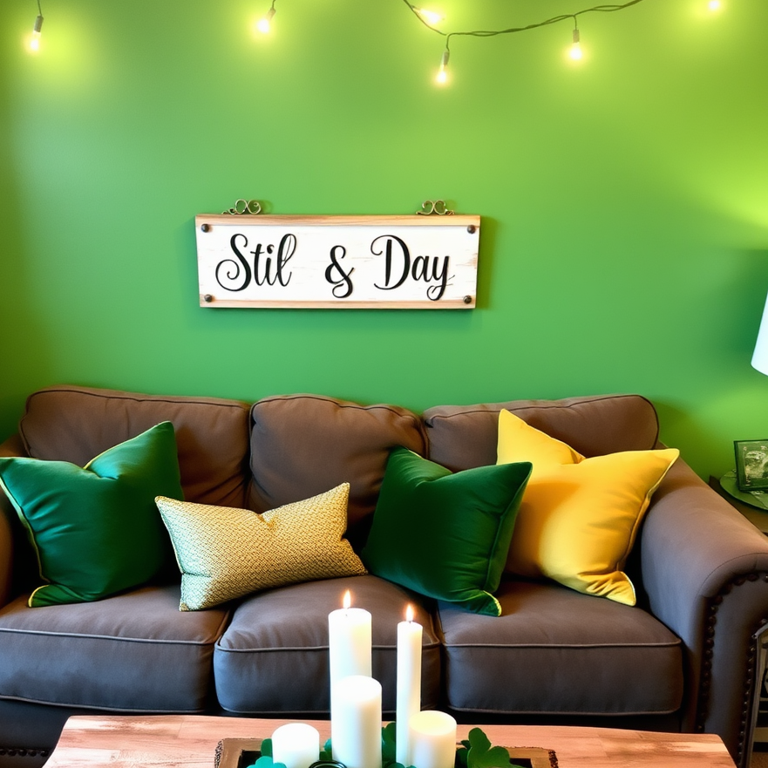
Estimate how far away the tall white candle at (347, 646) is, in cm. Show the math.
Endpoints: (347, 590), (346, 677)
Real size: about 13.7 cm
Apparent size = sqrt((347 - 346)^2 + (677 - 590)^2) = 87 px
Focal length: about 940 px
Depth = focal length * real size / apparent size = 940 * 13.7 / 87 = 148.0 cm
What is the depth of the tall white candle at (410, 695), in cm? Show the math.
Endpoints: (409, 604), (408, 764)
Real size: about 24.7 cm
Apparent size = sqrt((409 - 408)^2 + (764 - 604)^2) = 160 px
Depth = focal length * real size / apparent size = 940 * 24.7 / 160 = 145.1 cm
